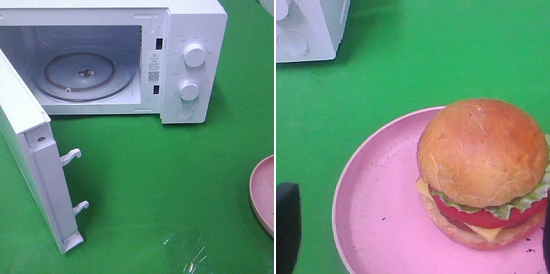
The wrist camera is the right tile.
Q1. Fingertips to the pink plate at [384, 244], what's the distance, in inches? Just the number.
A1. 11.0

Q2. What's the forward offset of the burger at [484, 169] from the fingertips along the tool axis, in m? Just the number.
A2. 0.183

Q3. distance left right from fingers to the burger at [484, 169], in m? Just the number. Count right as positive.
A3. +0.048

